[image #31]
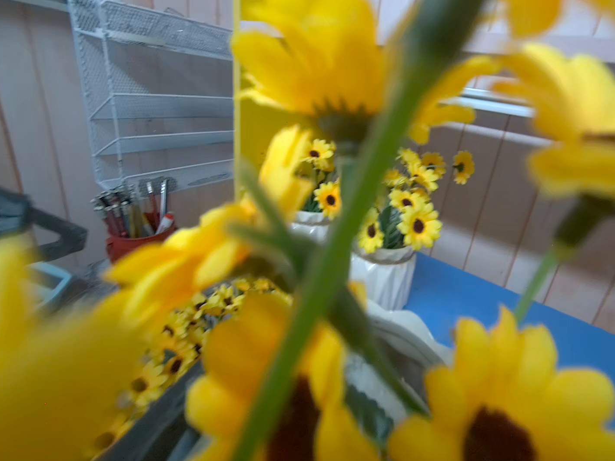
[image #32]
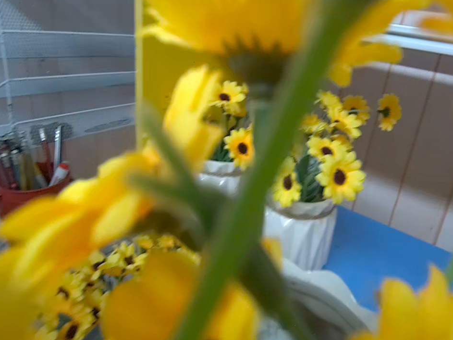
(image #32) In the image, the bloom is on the right.
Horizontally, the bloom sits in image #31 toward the right.
